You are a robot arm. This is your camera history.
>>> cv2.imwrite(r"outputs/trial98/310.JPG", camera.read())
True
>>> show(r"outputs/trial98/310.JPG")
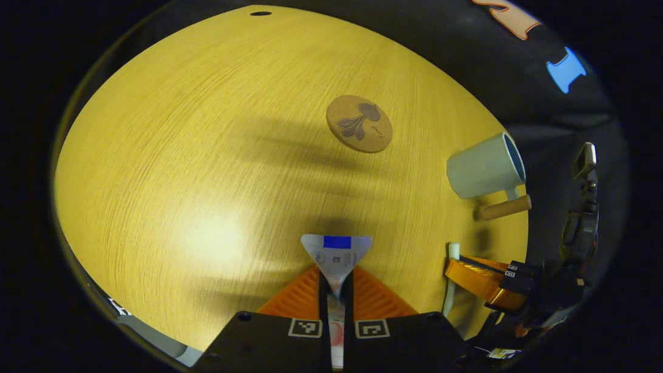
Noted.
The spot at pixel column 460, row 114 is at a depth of 337mm.
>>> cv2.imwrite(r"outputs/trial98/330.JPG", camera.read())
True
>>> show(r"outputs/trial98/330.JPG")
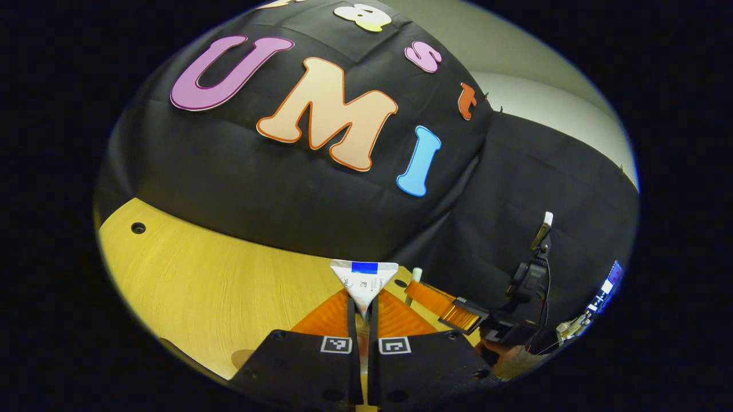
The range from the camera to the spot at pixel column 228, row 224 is 389mm.
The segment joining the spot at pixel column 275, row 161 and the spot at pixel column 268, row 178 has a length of 51mm.
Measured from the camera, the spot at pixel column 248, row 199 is 396mm away.
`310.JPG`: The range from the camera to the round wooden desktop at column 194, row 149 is 138mm.
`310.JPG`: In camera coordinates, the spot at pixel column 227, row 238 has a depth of 129mm.
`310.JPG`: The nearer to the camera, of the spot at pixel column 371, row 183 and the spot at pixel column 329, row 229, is the spot at pixel column 329, row 229.
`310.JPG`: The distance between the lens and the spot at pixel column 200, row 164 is 137mm.
